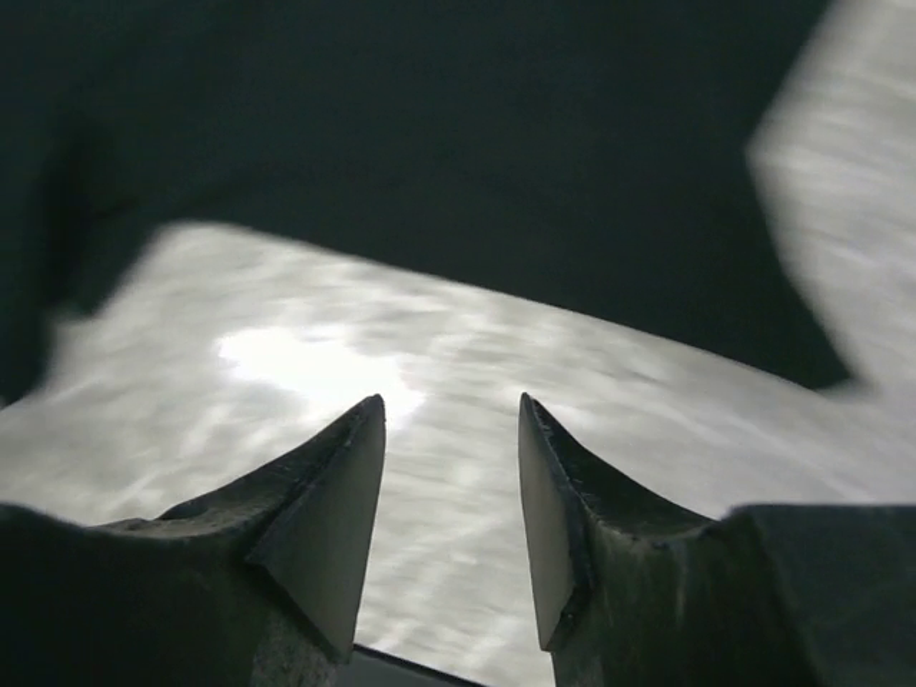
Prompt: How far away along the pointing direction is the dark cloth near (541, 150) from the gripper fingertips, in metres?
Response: 0.178 metres

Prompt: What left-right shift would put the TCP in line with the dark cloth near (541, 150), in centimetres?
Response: Right by 4.1 centimetres

